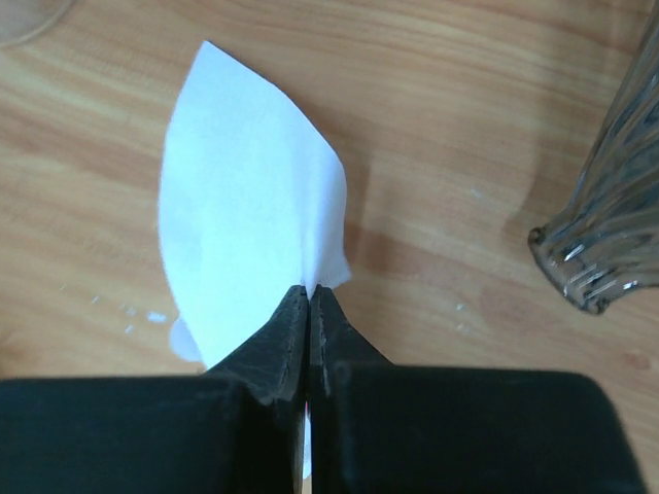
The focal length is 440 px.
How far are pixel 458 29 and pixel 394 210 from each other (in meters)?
0.062

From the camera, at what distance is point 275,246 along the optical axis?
0.156 metres

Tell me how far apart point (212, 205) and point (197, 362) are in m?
0.064

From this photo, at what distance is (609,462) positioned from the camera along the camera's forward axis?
0.101 ft

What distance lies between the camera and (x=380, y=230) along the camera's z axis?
6.22 inches

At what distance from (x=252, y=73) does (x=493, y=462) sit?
146 millimetres

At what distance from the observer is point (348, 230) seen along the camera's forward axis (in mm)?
159

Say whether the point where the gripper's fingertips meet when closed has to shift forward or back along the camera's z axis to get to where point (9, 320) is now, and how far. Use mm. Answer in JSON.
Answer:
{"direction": "forward", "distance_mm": 29}

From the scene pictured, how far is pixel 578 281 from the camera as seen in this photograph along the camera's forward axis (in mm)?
128

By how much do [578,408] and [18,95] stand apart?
200 mm

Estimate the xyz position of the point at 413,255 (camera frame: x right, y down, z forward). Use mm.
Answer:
(30, 3, 159)

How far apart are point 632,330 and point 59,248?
0.215 metres

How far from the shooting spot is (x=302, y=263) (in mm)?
148

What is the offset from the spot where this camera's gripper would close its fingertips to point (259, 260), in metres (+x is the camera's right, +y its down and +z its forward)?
(-0.012, -0.012, 0.010)

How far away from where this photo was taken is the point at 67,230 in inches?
6.64

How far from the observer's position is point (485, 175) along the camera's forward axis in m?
0.152

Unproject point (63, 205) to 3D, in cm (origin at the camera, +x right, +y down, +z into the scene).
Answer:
(-10.4, -1.6, 16.7)

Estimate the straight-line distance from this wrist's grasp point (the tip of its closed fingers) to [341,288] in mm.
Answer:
22

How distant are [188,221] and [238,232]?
0.019 metres

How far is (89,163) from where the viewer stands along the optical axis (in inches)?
6.42

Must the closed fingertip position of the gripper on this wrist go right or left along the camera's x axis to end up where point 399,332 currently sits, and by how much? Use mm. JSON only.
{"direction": "right", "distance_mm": 38}

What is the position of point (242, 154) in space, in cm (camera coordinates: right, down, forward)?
(-3.1, -3.2, 15.3)
